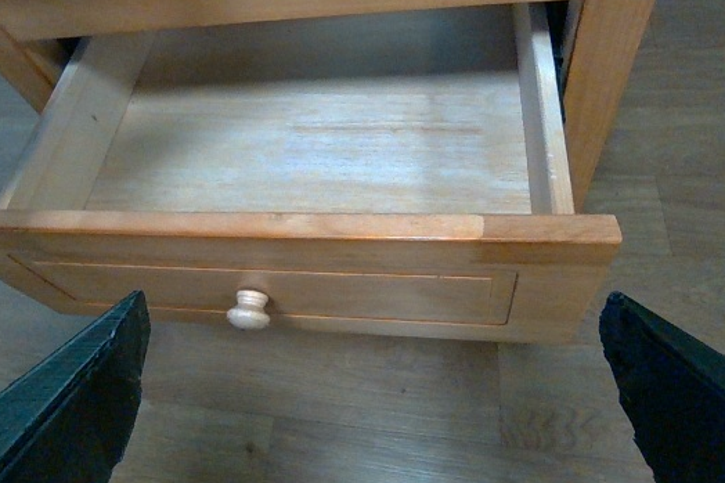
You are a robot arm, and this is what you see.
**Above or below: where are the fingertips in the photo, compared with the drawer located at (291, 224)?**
In the photo, the fingertips are below the drawer located at (291, 224).

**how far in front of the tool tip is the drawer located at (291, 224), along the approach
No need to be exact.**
The drawer located at (291, 224) is 0.14m ahead.

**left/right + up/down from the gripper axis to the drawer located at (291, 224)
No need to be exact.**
Aligning the claw with the drawer located at (291, 224) in the gripper's frame takes 0.02m to the left and 0.08m down.

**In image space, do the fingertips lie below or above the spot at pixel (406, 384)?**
In the photo, the fingertips are above the spot at pixel (406, 384).

